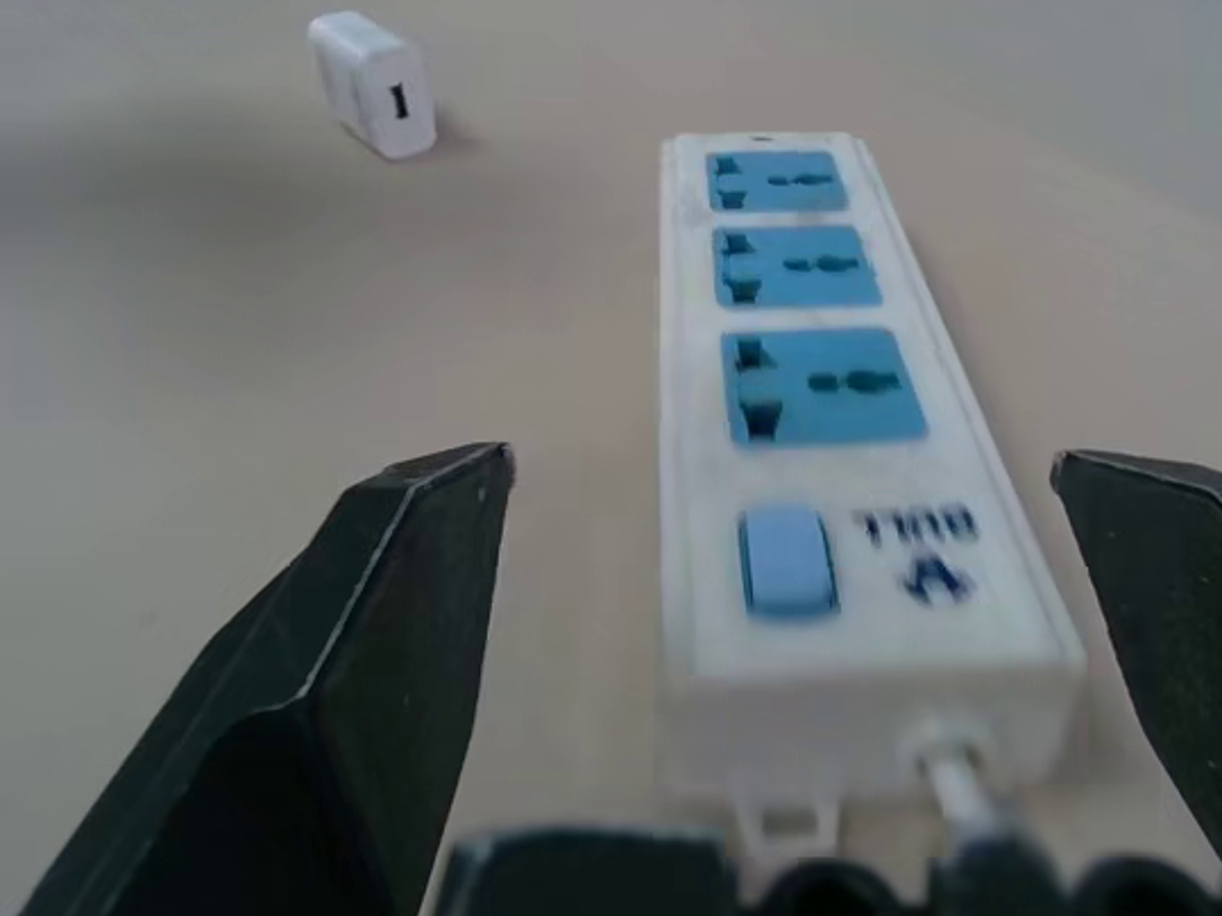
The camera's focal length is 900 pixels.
Identify the smaller object in real life: the power strip or the white charger.
the white charger
For grasp planning: is the width of the blue switch more than 23 mm? (Y/N)
N
Toward the blue switch, does the white charger need to move up or down in the image?
down
For the white charger, the stationary target, which direction must the blue switch be moved horizontally in the image?
left
